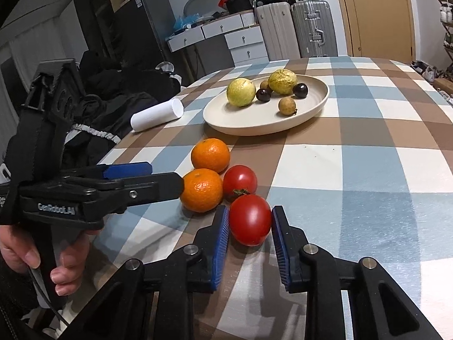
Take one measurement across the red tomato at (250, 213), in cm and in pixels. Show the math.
True size ≈ 3.3 cm
Edge pixels: (250, 194), (250, 246)
Apparent size = 246 − 194 = 52 px
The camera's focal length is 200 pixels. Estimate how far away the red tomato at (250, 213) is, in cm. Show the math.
Distance from the camera = focal length × true size ÷ apparent size = 200 × 3.3 ÷ 52 = 12.7 cm
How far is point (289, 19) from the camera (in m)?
1.334
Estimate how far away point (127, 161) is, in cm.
31.4
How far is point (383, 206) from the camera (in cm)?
13.0
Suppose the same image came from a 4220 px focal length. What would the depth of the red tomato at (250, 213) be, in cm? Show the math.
Distance from the camera = focal length × true size ÷ apparent size = 4220 × 3.3 ÷ 52 = 267.8 cm
